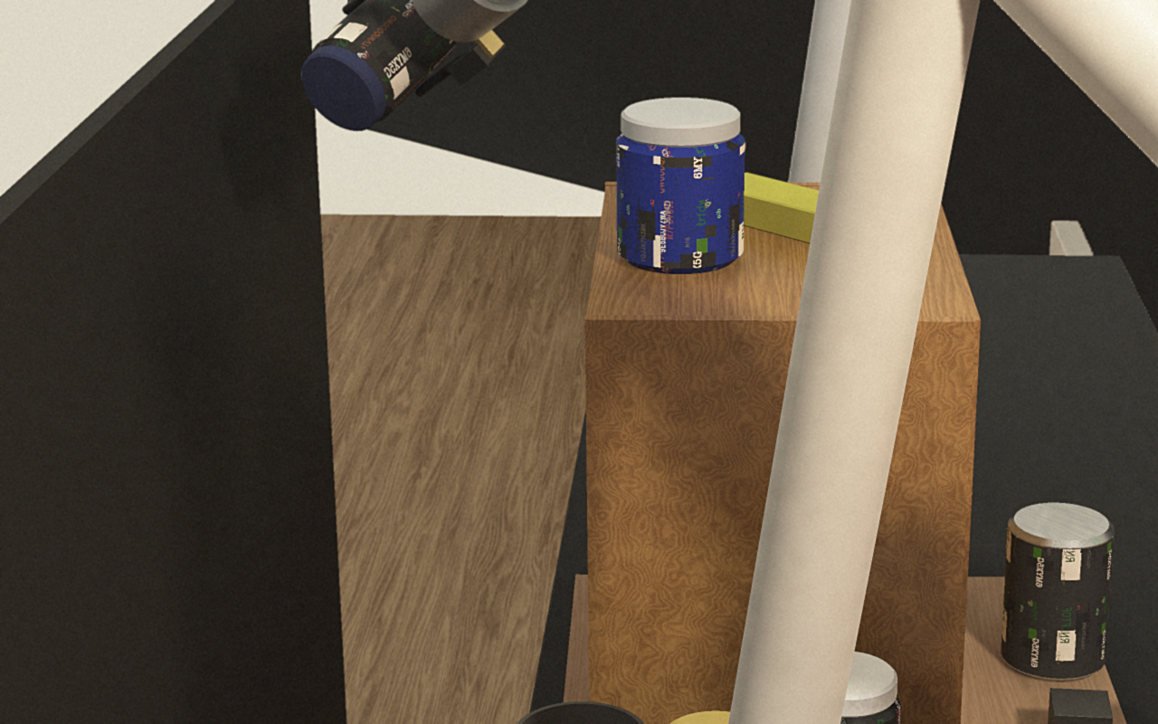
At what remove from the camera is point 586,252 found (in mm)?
5827

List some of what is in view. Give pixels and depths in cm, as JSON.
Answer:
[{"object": "jar", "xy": [680, 185], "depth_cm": 150.1}]

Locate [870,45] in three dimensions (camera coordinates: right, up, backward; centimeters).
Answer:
(13.2, 14.3, -105.8)

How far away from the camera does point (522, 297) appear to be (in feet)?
18.04

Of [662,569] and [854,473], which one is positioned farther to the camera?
[662,569]

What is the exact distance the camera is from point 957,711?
1.53 meters

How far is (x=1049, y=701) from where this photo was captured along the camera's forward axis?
157.2 centimetres

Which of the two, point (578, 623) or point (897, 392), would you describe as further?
point (578, 623)

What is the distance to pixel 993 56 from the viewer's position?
530.5 cm

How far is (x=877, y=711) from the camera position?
1407mm

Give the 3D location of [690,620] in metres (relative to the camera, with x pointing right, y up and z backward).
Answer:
(0.072, -0.166, -1.509)

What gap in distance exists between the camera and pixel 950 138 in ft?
3.55

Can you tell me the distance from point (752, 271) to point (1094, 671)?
39.9 cm

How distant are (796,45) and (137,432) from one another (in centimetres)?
403.1

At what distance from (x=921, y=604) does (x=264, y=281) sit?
1043 millimetres

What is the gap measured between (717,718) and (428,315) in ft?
13.10

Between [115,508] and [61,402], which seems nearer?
[61,402]

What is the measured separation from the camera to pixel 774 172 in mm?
5872
